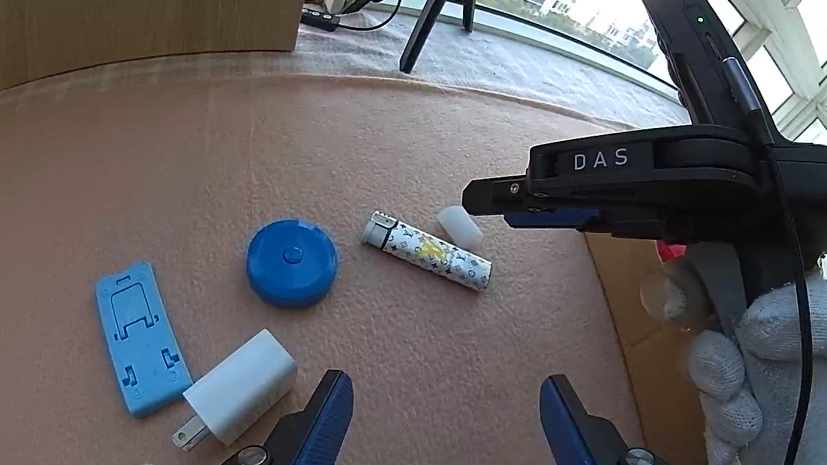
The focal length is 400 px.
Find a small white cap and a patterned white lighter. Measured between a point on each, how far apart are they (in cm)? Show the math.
Small white cap: pixel (458, 226), depth ~ 25.8 cm
Patterned white lighter: pixel (427, 259), depth ~ 23.6 cm
Gap across the image ~ 3.0 cm
Depth gap = 25.8 - 23.6 = 2.2 cm
Distance = sqrt(gap across the image**2 + depth gap**2) = sqrt(3.0**2 + 2.2**2) = 3.7 cm
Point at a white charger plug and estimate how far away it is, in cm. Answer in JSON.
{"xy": [237, 395], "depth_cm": 13.3}
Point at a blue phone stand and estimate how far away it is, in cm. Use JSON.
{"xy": [140, 339], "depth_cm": 14.7}
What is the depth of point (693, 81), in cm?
11.6
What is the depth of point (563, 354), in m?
0.251
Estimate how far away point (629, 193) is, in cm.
12.1
